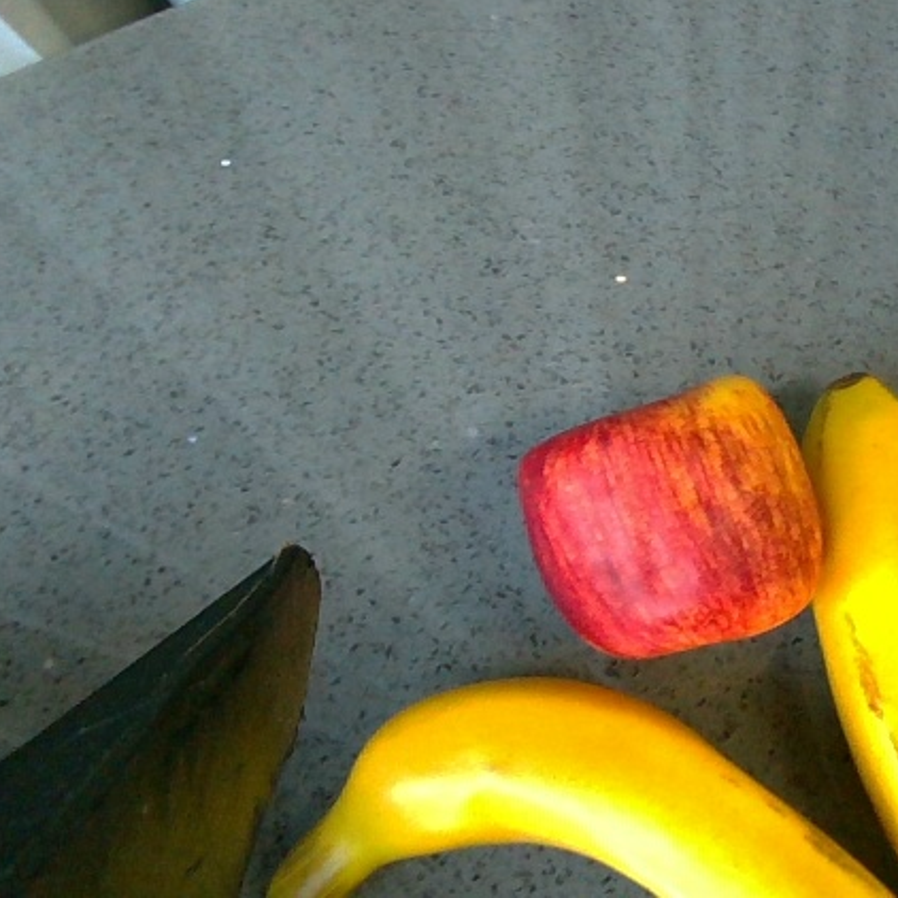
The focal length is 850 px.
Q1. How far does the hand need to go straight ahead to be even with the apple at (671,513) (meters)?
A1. 0.067 meters

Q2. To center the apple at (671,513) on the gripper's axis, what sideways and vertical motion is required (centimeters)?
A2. right 1.1 centimeters, down 4.2 centimeters

